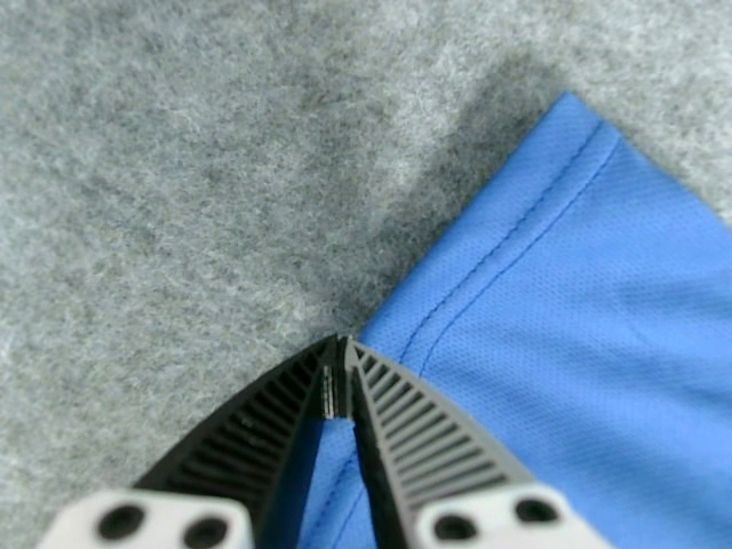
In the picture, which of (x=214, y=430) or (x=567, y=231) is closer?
(x=214, y=430)

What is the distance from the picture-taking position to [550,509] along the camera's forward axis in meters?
0.08

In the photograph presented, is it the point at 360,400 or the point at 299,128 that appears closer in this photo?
the point at 360,400

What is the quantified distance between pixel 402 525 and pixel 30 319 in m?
0.12

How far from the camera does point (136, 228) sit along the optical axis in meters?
0.14

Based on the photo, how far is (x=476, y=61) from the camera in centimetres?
13.9

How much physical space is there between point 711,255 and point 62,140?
176 millimetres

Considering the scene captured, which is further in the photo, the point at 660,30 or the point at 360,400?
the point at 660,30

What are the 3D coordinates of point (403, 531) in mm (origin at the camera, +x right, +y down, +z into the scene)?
(7, 37, 74)

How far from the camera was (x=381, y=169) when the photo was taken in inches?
5.64

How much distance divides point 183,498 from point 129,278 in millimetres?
83

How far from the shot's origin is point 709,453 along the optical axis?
144 millimetres

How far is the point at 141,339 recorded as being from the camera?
0.15 m

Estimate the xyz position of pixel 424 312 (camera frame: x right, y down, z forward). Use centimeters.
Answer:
(1.8, 1.2, 13.9)

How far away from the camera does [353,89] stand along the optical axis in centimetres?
14.0

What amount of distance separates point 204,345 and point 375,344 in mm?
50

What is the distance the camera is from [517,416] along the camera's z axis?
5.59 inches

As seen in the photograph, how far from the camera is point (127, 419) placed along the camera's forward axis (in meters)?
0.15

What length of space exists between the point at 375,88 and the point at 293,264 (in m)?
0.05

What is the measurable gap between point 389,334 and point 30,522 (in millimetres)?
125

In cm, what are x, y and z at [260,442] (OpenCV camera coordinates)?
(-1.7, 3.1, 9.3)
